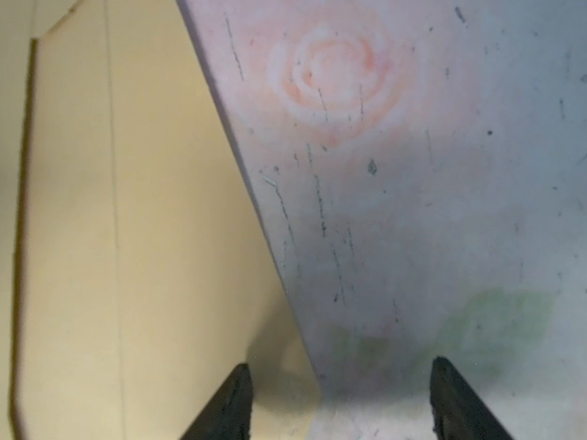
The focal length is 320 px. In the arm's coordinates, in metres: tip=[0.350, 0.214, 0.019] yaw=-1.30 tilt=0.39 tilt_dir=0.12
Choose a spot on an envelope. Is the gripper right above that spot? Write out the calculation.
Envelope: at (82, 290)
Where the gripper would land: (333, 364)
Offset right in the picture ≈ -0.072 m
Offset up in the picture ≈ 0.025 m
Picture right, in the arm's axes = (cos(yaw), sin(yaw)) = (cos(-1.30), sin(-1.30)) = (0.267, -0.964)
Picture up, in the arm's axes = (-sin(yaw), cos(yaw)) = (0.964, 0.267)
Move = offset right * picture right + offset up * picture up = -0.072 * (0.267, -0.964) + 0.025 * (0.964, 0.267) = (0.005, 0.076) m
Target = tip + move = (0.350, 0.214) + (0.005, 0.076) = (0.355, 0.290) m
Distance to move = sqrt(0.005^2 + 0.076^2) = 0.076 m
Lined up (within 0.02 m)? 0.076 >= 0.02, so no
